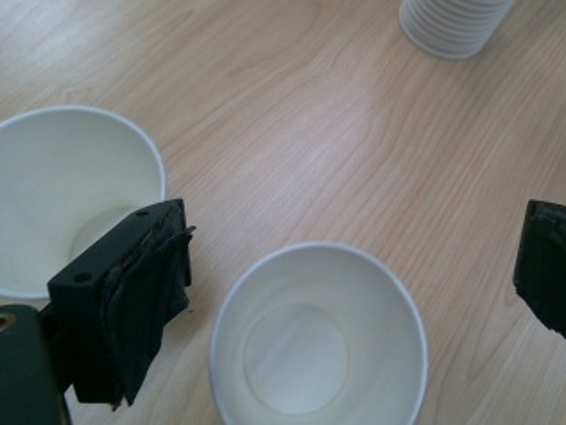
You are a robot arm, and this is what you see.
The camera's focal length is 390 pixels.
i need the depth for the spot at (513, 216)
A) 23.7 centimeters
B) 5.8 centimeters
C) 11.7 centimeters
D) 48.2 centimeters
A) 23.7 centimeters
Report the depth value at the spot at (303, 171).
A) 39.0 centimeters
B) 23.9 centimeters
B) 23.9 centimeters
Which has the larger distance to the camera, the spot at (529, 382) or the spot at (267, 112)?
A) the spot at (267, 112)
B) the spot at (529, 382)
A) the spot at (267, 112)
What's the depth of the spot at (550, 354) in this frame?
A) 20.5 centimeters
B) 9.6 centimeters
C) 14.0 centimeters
A) 20.5 centimeters
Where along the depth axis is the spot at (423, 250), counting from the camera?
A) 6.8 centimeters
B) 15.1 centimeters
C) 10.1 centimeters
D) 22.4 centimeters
D) 22.4 centimeters
